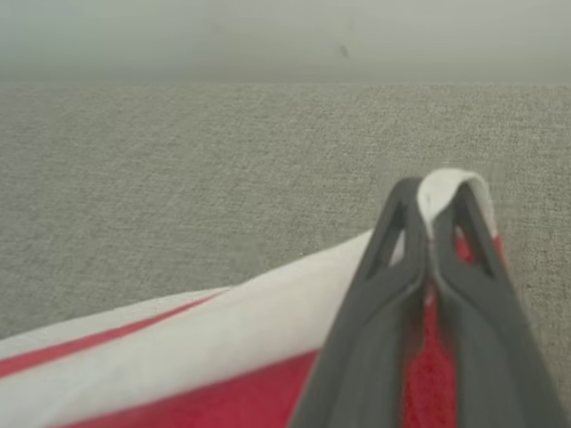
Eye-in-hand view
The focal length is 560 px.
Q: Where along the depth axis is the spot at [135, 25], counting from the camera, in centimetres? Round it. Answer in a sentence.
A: Measured from the camera, the spot at [135, 25] is 44cm away.
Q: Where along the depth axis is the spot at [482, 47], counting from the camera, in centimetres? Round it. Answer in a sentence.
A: Measured from the camera, the spot at [482, 47] is 34cm away.
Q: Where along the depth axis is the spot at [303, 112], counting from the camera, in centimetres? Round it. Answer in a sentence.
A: Measured from the camera, the spot at [303, 112] is 23cm away.
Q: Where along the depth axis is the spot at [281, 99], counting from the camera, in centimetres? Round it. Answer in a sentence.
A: Measured from the camera, the spot at [281, 99] is 24cm away.
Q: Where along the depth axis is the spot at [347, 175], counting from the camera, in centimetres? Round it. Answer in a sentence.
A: Measured from the camera, the spot at [347, 175] is 20cm away.
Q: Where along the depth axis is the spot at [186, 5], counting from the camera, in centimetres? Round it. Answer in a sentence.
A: Measured from the camera, the spot at [186, 5] is 41cm away.
